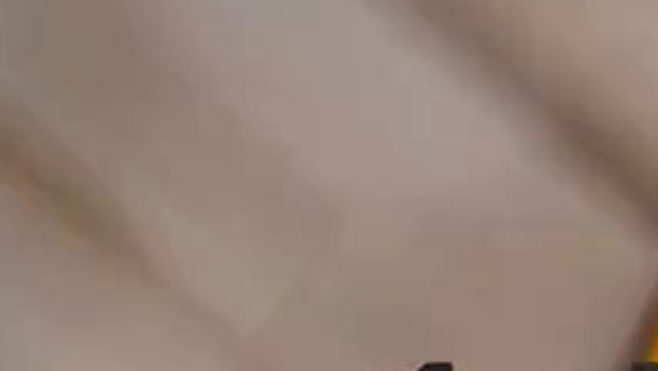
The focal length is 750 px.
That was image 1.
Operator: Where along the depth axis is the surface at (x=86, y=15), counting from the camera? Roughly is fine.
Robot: Its depth is about 21 centimeters.
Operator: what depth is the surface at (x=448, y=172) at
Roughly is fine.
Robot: Close to 18 centimeters.
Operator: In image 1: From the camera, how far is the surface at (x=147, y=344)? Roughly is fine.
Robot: Estimated at 20 centimeters.
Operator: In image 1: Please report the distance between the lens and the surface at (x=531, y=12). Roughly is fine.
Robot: Close to 18 centimeters.
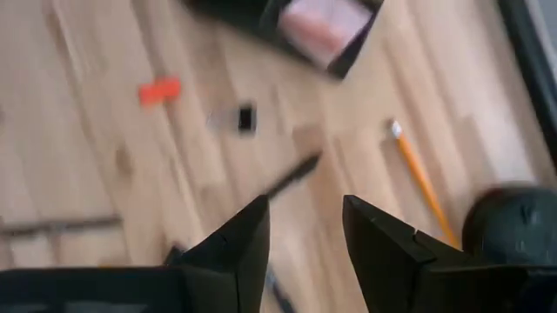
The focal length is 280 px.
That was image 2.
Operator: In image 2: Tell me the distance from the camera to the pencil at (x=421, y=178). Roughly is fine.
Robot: 32 centimeters or so.
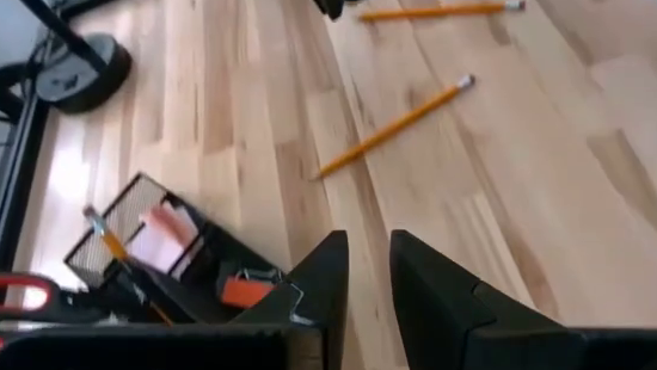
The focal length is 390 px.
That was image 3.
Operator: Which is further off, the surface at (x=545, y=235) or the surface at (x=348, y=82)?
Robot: The surface at (x=348, y=82) is further away.
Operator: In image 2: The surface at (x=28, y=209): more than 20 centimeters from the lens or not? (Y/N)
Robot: Y
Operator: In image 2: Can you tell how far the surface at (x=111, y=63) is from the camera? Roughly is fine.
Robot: It's about 33 centimeters away.
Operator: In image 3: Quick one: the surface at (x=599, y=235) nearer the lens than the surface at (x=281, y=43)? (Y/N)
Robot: Y
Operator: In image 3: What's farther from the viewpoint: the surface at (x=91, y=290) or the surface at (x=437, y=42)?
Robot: I'd go with the surface at (x=437, y=42).
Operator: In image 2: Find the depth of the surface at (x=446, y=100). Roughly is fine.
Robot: Roughly 32 centimeters.
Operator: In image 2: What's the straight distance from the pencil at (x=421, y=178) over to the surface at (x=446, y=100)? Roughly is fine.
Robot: Roughly 10 centimeters in a straight line.
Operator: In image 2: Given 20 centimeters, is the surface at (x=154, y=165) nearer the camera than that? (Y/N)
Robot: N
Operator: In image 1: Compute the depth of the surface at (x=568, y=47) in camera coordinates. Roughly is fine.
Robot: About 18 centimeters from the camera.
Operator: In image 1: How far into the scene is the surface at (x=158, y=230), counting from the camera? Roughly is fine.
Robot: Its depth is about 20 centimeters.
